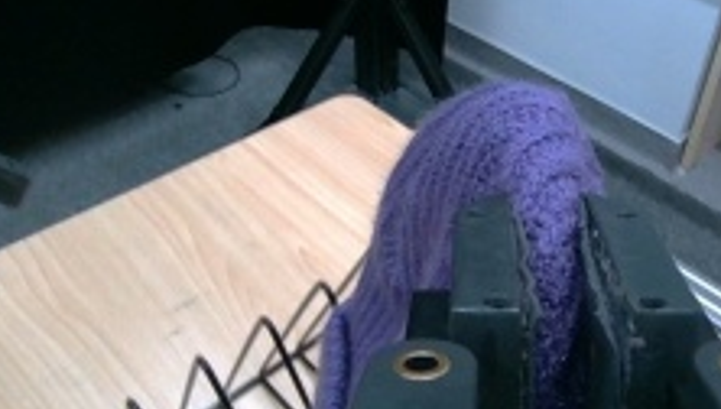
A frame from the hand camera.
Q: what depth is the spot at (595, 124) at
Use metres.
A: 1.680 metres
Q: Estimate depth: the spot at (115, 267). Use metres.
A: 0.602 metres
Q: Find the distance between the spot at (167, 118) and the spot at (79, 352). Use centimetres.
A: 130.8 centimetres
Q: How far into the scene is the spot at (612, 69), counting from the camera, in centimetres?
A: 158.5 centimetres
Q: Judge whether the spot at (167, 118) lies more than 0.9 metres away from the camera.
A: Yes
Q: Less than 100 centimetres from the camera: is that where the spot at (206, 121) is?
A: No
